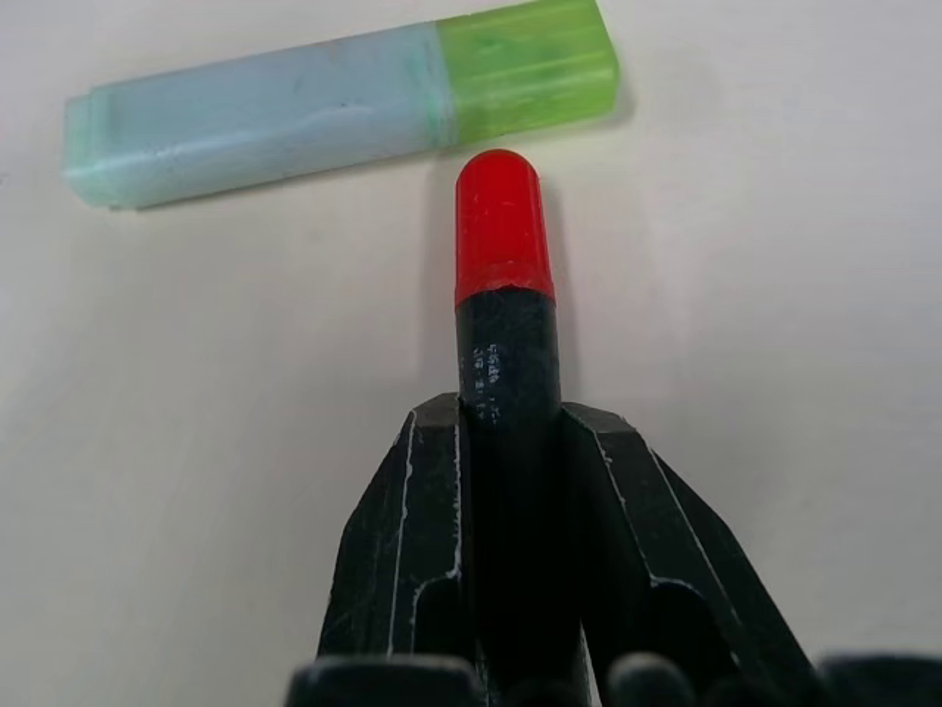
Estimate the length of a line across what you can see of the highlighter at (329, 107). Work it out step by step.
Real span ≈ 11.7 cm
Edges: (63, 159), (613, 52)
Span in pixels = sqrt((613 - 63)^2 + (159 - 52)^2) = 560 px
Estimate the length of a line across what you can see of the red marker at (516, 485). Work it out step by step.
Real span ≈ 8.7 cm
Edges: (492, 152), (530, 679)
Span in pixels = sqrt((530 - 492)^2 + (679 - 152)^2) = 528 px
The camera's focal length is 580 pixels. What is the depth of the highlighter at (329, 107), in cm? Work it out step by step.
Depth = focal length * real span / span in pixels = 580 * 11.7 / 560 = 12.1 cm
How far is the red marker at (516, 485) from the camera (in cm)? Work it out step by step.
Depth = focal length * real span / span in pixels = 580 * 8.7 / 528 = 9.6 cm
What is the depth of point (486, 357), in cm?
9.2
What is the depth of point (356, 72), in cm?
12.0
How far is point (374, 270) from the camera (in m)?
0.123
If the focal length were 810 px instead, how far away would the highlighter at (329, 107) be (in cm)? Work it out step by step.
Depth = focal length * real span / span in pixels = 810 * 11.7 / 560 = 16.9 cm
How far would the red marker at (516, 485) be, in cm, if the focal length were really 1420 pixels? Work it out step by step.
Depth = focal length * real span / span in pixels = 1420 * 8.7 / 528 = 23.4 cm
